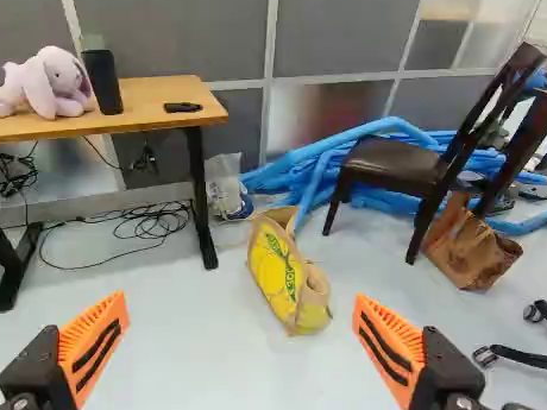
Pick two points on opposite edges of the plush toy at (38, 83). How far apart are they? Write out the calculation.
Physical span ≈ 16.6 cm
Endpoints: (35, 54), (42, 116)
Apparent span = √((42 - 35)² + (116 - 54)²) = 62 px
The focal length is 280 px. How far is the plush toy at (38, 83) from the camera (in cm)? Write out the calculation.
Depth = focal length · physical span / apparent span = 280 · 16.6 / 62 = 75.0 cm
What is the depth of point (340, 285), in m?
1.305
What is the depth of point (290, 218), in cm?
124.3
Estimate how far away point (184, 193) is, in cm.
178.4
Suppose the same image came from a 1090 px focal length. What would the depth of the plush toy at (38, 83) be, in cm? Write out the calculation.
Depth = focal length · physical span / apparent span = 1090 · 16.6 / 62 = 291.8 cm
